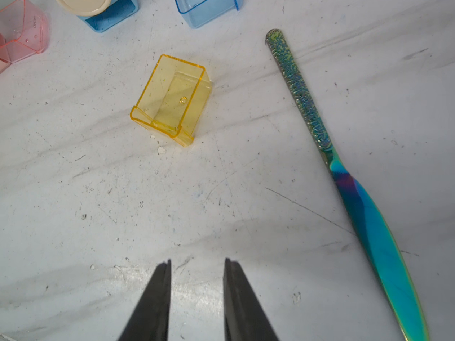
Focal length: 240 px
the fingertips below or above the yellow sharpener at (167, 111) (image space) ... below
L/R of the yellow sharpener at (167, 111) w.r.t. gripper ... left
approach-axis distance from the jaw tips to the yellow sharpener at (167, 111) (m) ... 0.15
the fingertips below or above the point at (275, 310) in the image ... above
